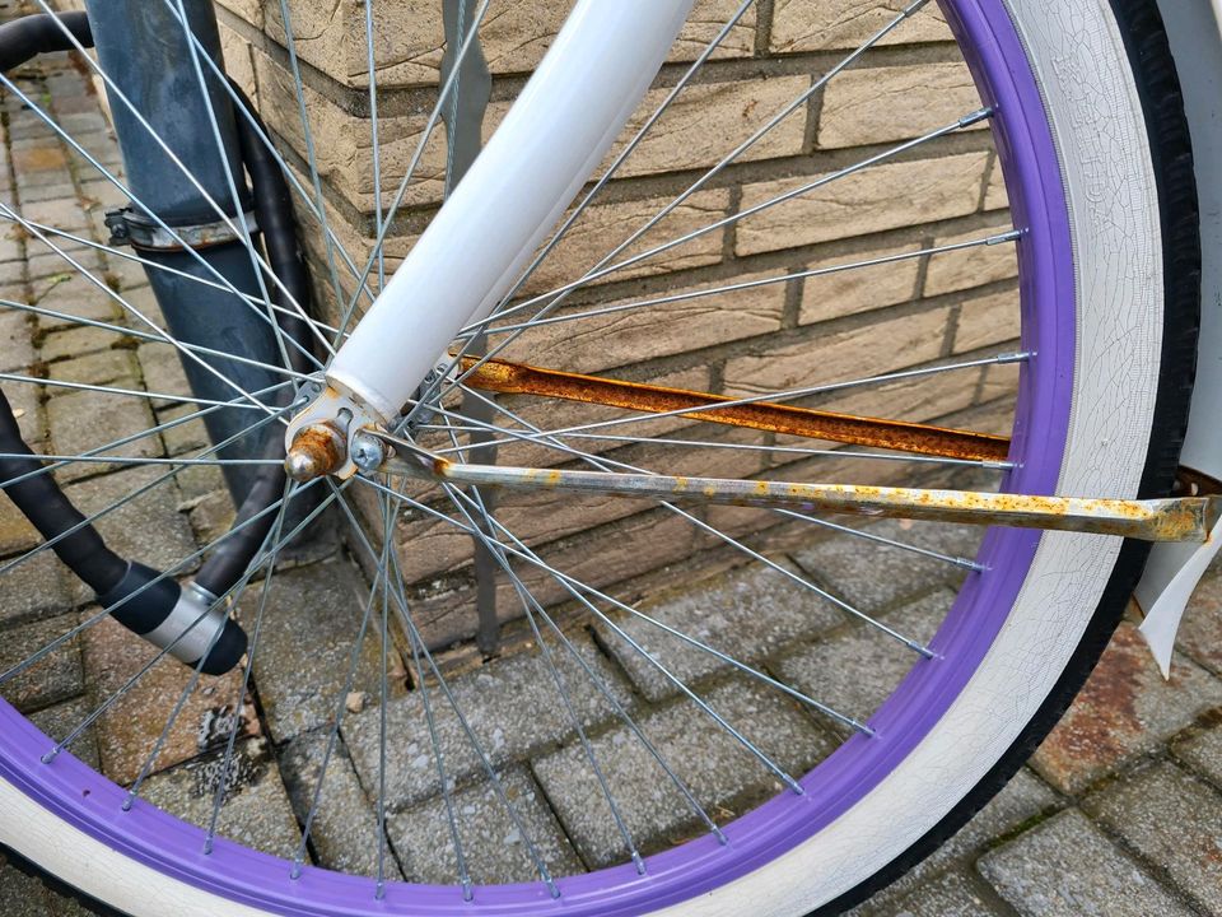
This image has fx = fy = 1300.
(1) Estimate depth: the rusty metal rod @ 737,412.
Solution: about 61.8 centimetres
